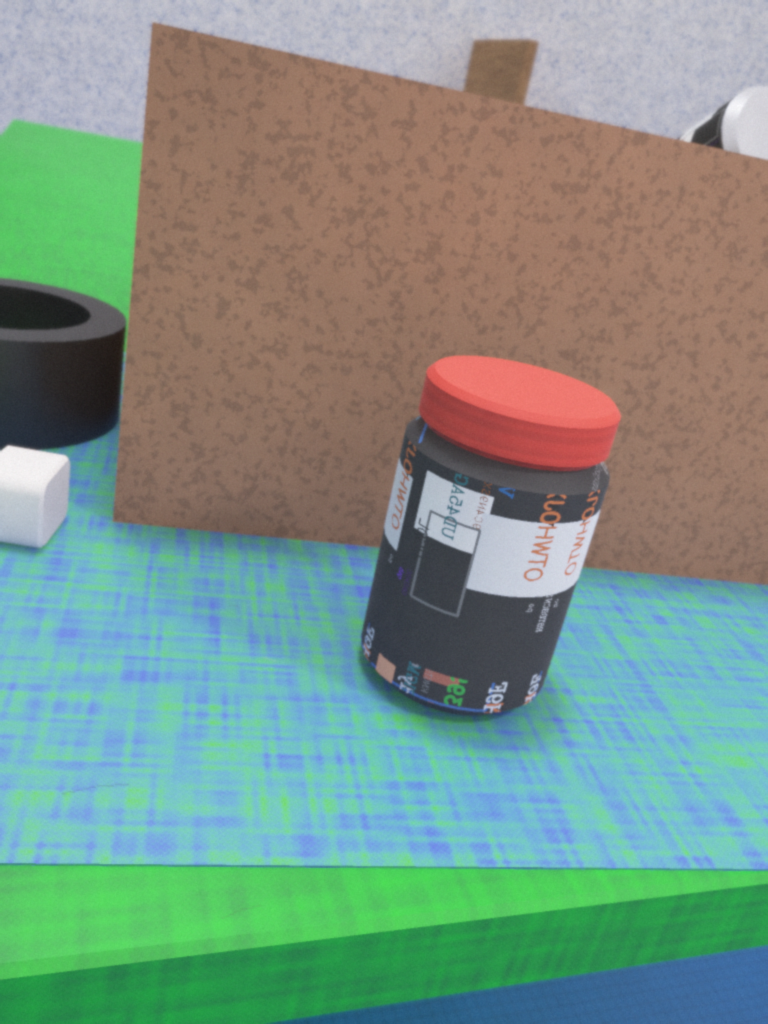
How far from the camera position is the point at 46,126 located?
1.78 meters

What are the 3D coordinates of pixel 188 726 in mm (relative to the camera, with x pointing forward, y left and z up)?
(243, 53, -58)

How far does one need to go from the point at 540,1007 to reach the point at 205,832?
110.5cm

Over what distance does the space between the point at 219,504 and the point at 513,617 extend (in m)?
0.14

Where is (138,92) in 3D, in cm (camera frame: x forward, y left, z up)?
(320.9, 87.9, 150.2)

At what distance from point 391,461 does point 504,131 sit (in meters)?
0.12

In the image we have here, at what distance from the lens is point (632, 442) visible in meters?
0.36

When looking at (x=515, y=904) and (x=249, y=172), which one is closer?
(x=515, y=904)

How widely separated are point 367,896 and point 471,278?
0.21 m

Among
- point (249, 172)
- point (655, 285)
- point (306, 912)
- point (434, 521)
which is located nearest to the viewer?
point (306, 912)

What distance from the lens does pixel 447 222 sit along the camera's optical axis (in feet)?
1.02

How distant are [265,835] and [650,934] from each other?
4.05 inches

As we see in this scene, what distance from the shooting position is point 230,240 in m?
0.30

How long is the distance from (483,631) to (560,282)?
0.475ft

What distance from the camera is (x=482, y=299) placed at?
326 millimetres

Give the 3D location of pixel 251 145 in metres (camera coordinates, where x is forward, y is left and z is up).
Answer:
(0.291, 0.043, 0.119)

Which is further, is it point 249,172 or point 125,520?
point 125,520

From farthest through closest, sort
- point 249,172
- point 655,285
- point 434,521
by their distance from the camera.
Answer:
point 655,285
point 249,172
point 434,521

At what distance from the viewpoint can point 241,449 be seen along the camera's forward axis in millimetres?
336

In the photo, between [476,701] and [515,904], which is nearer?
[515,904]

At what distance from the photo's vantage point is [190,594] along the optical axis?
0.996 ft

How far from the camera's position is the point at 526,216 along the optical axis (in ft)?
1.04

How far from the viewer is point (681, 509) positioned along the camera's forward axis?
38.1 cm
